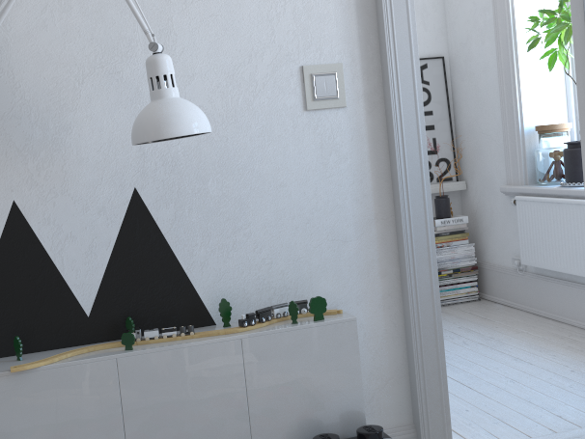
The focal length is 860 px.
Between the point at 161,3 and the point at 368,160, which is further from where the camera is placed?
the point at 368,160

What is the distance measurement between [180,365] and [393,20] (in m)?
1.15

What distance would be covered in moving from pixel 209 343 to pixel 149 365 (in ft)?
0.54

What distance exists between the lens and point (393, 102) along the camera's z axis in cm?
249

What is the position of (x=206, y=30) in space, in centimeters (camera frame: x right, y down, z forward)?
(-24, -53, 237)

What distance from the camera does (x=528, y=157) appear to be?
4937 mm

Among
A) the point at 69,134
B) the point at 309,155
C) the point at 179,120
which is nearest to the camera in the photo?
the point at 179,120

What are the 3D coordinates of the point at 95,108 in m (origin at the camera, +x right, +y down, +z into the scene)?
(-0.53, -0.30, 2.30)

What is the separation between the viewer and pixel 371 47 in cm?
251

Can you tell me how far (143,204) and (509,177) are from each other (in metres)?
3.23

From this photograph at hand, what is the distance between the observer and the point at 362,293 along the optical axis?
8.36 feet

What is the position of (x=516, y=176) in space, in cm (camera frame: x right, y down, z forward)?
(131, -25, 501)

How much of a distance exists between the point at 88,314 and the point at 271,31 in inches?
37.0

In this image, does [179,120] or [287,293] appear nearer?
[179,120]

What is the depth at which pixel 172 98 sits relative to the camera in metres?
2.08

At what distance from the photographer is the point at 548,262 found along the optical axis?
15.4ft

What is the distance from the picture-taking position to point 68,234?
2.30 metres

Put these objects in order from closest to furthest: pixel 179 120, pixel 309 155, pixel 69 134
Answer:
pixel 179 120, pixel 69 134, pixel 309 155

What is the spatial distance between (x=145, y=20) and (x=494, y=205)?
3624mm

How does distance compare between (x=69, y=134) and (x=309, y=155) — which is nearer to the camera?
(x=69, y=134)

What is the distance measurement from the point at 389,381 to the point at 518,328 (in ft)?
7.49

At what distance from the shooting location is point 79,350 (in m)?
2.23

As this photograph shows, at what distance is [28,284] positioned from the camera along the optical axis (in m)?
2.28
